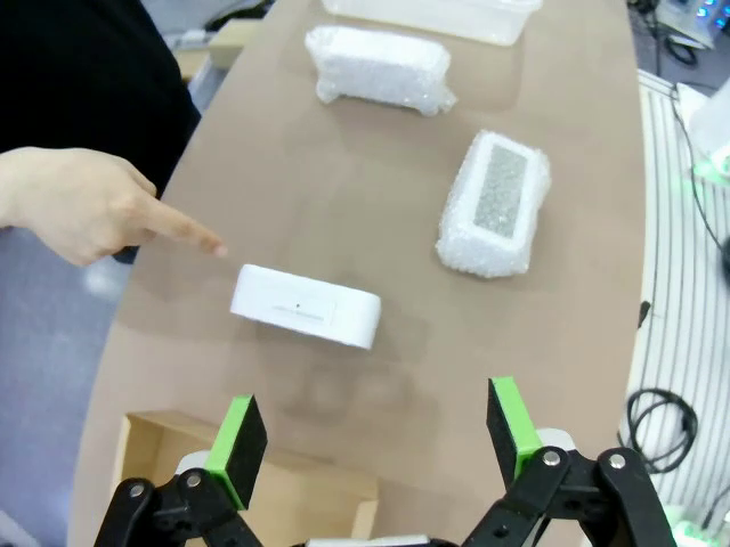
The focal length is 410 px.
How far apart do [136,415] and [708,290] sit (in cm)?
84.4

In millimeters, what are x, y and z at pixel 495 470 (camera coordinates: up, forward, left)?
(-196, 384, -129)

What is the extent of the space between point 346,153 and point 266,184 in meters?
0.102

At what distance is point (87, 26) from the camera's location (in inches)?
13.94

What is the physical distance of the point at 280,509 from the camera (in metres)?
0.378

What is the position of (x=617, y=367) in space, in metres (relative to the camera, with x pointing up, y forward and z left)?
(-0.098, 0.403, -0.279)

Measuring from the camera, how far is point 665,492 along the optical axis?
0.468m

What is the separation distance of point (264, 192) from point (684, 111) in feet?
2.724

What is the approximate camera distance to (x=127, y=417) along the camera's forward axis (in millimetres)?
318

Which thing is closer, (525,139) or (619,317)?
(619,317)

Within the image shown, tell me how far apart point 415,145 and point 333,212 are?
130mm

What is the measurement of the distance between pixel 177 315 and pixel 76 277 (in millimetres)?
1437

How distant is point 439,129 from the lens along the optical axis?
1.584ft

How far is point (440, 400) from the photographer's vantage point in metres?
0.405

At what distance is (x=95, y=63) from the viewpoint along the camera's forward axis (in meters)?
0.393

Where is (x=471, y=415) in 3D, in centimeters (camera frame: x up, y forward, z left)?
(-13.8, 40.0, -10.4)

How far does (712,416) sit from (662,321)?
20.4 centimetres

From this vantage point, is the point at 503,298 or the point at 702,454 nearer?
the point at 503,298

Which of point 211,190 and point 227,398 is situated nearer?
point 227,398

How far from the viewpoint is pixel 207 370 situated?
420 millimetres

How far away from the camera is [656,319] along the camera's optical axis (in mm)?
543
